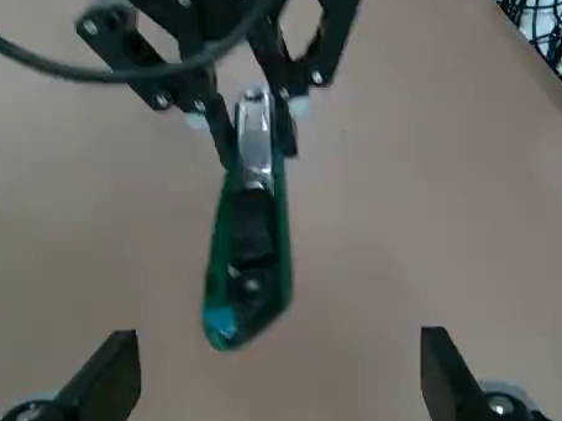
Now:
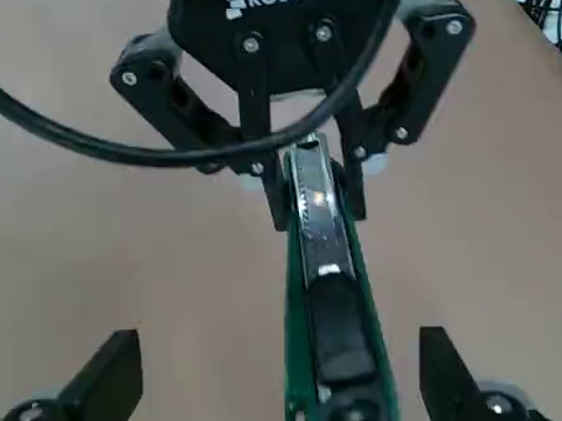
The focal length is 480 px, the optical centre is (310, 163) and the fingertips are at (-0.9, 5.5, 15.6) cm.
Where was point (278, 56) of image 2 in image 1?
[208, 9]
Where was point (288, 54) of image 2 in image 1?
[215, 8]
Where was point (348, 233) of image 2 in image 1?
[274, 164]
